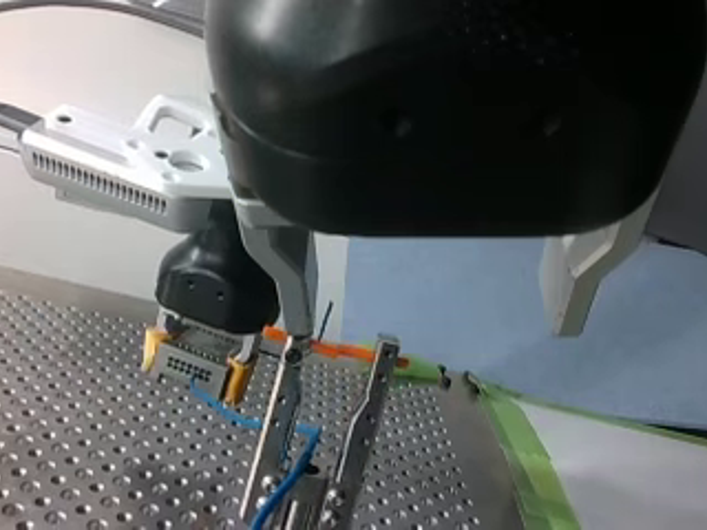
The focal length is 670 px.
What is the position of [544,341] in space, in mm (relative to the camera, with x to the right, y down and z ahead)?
(234, 94, 812)

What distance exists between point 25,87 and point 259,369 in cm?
87.0

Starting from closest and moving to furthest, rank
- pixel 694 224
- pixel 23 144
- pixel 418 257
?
1. pixel 23 144
2. pixel 418 257
3. pixel 694 224

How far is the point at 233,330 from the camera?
0.37 meters

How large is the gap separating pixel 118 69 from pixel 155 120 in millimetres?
984

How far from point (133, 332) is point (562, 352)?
49.0 cm

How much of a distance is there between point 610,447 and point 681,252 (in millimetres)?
622

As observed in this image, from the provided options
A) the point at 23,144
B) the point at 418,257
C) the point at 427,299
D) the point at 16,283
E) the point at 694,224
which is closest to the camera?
the point at 23,144

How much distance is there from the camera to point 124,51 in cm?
119.5

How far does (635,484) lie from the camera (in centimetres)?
54.4

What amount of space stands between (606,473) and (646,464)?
0.221 feet

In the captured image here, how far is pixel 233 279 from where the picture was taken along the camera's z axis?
14.01 inches

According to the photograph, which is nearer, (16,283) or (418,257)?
(16,283)

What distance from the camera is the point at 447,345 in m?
0.78

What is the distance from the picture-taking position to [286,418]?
18.8 centimetres

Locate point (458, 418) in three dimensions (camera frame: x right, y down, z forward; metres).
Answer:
(0.090, 0.131, 0.567)

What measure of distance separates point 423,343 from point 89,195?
1.753 feet

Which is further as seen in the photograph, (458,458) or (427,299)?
(427,299)

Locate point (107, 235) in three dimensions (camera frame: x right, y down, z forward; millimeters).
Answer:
(-390, -47, 1090)

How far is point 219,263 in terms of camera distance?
13.93 inches

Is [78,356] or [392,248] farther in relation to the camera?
[392,248]

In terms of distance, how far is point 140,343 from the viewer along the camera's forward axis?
1.810 ft

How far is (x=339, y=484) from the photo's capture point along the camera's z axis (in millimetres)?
192
